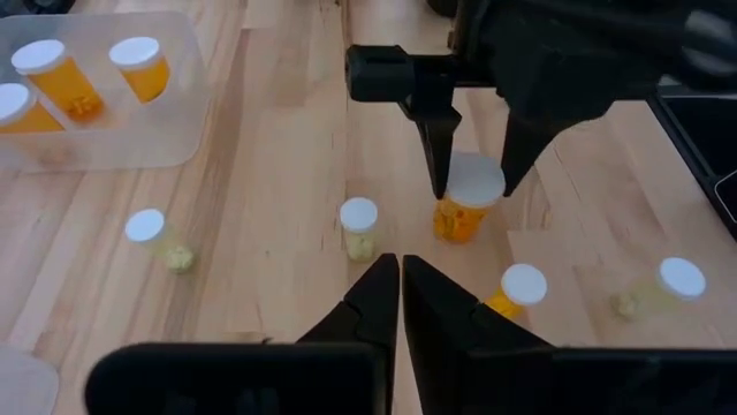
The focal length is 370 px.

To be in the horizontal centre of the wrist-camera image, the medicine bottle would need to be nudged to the right.
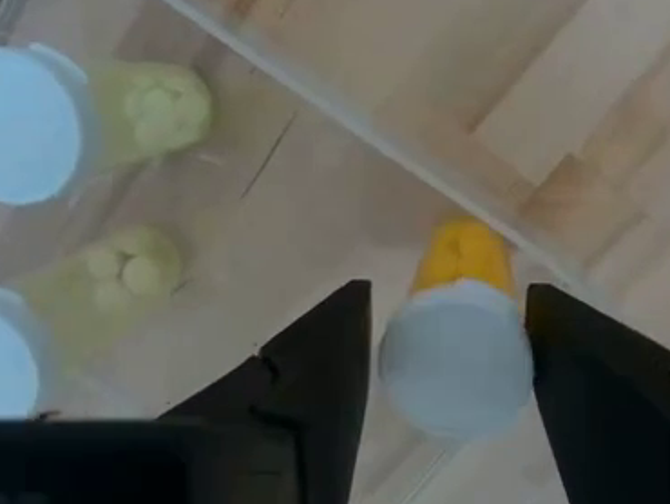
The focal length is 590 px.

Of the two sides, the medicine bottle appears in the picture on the right.
